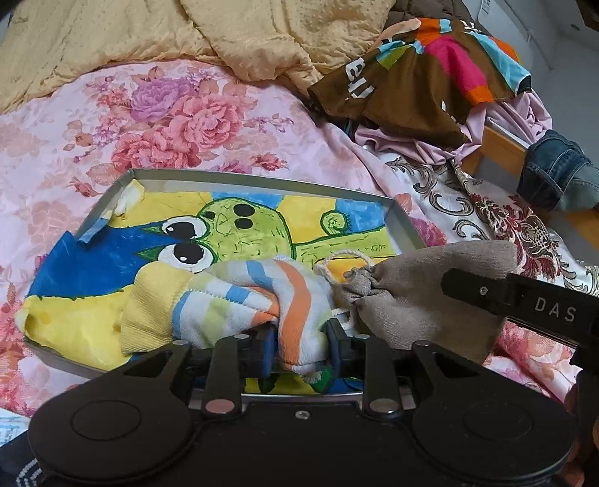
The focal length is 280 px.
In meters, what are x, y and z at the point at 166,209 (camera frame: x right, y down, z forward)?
(-0.159, -0.058, 0.295)

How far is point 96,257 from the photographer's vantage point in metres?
0.211

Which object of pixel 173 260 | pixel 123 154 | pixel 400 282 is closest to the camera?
pixel 400 282

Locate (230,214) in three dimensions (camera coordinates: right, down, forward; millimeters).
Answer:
(-84, -50, 311)

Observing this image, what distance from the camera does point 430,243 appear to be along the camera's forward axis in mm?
325

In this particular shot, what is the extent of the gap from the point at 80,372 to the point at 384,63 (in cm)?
68.8

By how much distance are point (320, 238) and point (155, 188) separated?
213 millimetres

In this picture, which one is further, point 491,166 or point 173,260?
point 491,166

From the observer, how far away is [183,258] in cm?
25.2

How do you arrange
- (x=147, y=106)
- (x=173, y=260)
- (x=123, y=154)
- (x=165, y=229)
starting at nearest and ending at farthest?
(x=173, y=260)
(x=165, y=229)
(x=123, y=154)
(x=147, y=106)

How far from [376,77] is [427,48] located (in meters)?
0.132

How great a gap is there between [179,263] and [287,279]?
0.145 metres

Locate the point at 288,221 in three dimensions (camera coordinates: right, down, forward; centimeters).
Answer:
(-1.8, -4.4, 32.3)

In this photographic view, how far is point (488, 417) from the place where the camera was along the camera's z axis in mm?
47

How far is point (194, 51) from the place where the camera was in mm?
446

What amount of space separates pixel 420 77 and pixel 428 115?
8.7 centimetres

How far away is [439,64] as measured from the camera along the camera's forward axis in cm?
39.0

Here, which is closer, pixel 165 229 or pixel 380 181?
pixel 165 229

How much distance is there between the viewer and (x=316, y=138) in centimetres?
49.8

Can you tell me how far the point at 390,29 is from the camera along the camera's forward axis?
0.474 meters

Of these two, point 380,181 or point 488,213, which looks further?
point 380,181

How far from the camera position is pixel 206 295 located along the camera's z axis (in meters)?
0.138

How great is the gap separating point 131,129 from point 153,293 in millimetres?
384
